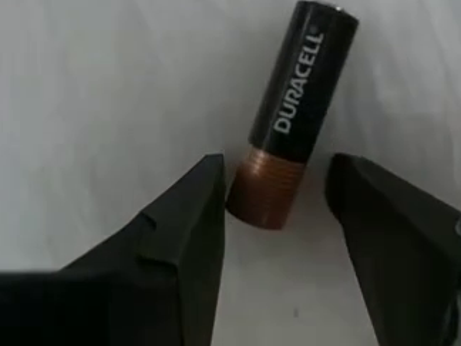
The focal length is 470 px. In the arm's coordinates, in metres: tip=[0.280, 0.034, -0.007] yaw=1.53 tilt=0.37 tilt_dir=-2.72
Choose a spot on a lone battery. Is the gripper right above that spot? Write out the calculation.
Lone battery: at (290, 113)
Where the gripper would land: (289, 184)
Offset right in the picture: about 0.001 m
Offset up in the picture: about 0.017 m
Picture right, in the arm's axes = (cos(yaw), sin(yaw)) = (cos(1.53), sin(1.53)) = (0.041, 0.999)
Picture up, in the arm's axes = (-sin(yaw), cos(yaw)) = (-0.999, 0.041)
Move = offset right * picture right + offset up * picture up = 0.001 * (0.041, 0.999) + 0.017 * (-0.999, 0.041) = (-0.017, 0.002) m
New position = tip + move = (0.280, 0.034) + (-0.017, 0.002) = (0.263, 0.036) m
Length of the move = sqrt((-0.017)^2 + 0.002^2) = 0.017 m
Lined up (within 0.02 m)? 0.017 < 0.02, so yes
